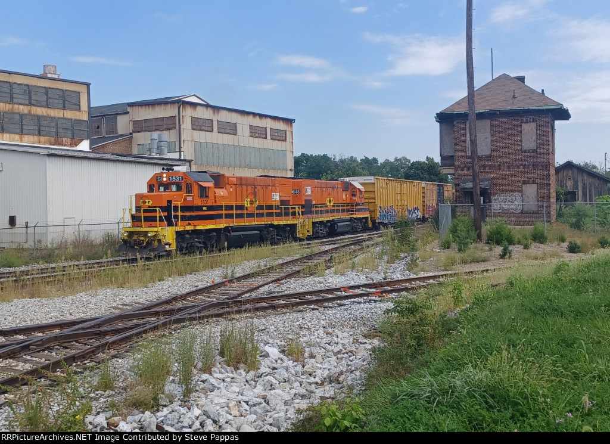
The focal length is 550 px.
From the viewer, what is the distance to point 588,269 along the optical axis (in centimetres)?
1067

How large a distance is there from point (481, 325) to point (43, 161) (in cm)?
2238

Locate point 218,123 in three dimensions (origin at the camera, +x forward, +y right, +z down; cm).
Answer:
(4466, -707, -802)

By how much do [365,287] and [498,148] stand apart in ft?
67.2

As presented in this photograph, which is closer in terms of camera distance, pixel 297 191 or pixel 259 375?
pixel 259 375

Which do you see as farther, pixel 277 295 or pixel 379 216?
pixel 379 216

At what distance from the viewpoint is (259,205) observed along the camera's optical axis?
24516 mm

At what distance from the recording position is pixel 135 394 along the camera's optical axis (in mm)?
6160

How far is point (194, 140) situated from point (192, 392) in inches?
1501

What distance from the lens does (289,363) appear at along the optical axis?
7844 millimetres

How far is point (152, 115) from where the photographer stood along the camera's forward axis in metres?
43.6

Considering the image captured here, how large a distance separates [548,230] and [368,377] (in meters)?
19.8

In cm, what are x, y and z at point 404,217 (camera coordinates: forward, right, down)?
(3731, 680, -32)

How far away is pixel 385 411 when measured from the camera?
5.02 metres

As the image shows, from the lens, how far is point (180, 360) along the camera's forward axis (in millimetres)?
7172

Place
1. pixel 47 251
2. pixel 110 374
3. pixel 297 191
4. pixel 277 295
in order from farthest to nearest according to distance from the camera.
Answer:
1. pixel 297 191
2. pixel 47 251
3. pixel 277 295
4. pixel 110 374

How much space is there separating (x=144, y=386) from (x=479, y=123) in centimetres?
2863

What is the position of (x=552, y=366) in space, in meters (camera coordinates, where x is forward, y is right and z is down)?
(5.45, 2.46, 1.43)

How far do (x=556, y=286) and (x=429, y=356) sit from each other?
3.90 meters

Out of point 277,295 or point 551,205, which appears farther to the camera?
point 551,205

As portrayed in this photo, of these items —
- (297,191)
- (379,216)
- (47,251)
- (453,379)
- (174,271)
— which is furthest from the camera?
(379,216)

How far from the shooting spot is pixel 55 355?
25.9ft

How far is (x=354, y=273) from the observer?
53.4 ft
